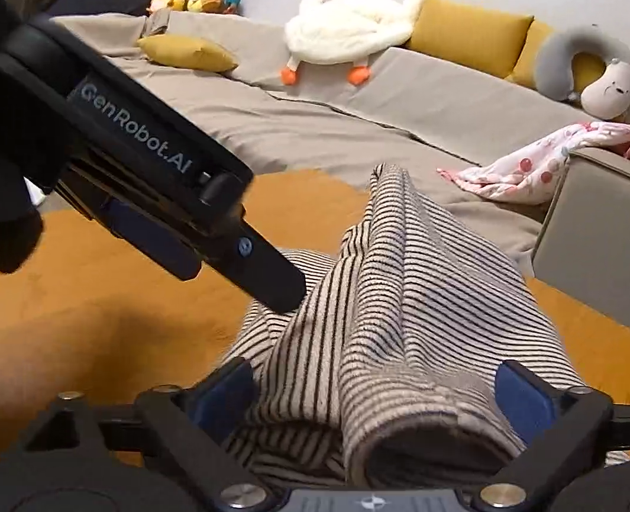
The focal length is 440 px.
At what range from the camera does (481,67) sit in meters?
1.265

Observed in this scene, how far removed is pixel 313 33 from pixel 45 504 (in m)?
1.608

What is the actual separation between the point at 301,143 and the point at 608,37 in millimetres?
938

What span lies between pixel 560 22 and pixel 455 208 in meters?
0.966

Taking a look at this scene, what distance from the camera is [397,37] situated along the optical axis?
53.80 inches

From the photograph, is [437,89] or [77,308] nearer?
[77,308]

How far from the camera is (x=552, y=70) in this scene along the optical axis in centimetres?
104.0

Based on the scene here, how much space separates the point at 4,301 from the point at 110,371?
92 millimetres

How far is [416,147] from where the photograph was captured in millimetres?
1133

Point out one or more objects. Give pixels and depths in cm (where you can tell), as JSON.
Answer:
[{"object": "garment", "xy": [415, 311]}, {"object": "plush goose", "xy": [350, 15], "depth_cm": 142.6}]

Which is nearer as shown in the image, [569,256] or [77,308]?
[77,308]

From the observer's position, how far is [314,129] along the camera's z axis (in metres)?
1.049

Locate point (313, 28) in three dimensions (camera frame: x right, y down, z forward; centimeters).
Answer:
(-2.4, -80.9, 143.8)

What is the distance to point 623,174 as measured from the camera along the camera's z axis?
0.522 meters

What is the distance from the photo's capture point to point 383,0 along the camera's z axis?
1.451 metres

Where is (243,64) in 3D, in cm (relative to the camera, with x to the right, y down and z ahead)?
(-31.6, -79.6, 172.0)

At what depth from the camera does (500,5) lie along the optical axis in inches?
49.24

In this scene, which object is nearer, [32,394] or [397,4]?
[32,394]
